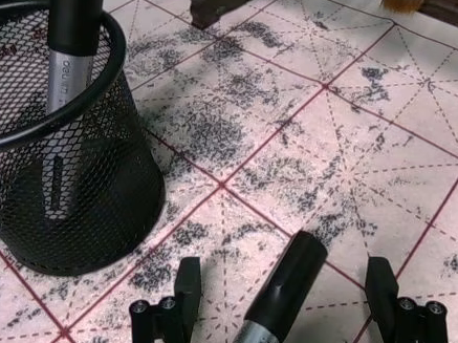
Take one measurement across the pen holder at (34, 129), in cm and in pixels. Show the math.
Physical size ≈ 12.4 cm
Endpoints: (1, 6), (74, 273)
Size in the image = √((74 − 1)² + (273 − 6)²) = 277 px
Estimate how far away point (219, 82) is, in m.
0.281
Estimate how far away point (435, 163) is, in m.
0.232
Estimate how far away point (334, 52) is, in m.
0.300
